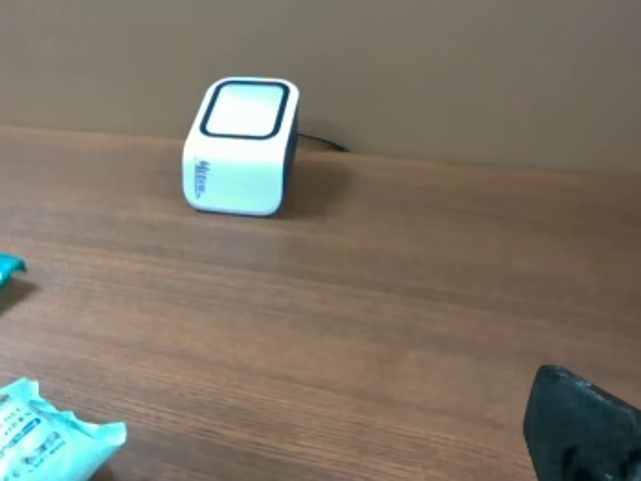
Q: Will a move to the left bring the gripper farther from the package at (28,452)?
[A] No
[B] Yes
A: [A] No
Q: To steer the gripper away from the package, which vertical direction in the image is correct?
[A] up
[B] down
A: [A] up
Q: Would the fingertips undershoot the level of the package were the gripper moved 200 millimetres forward along its axis?
[A] No
[B] Yes
A: [A] No
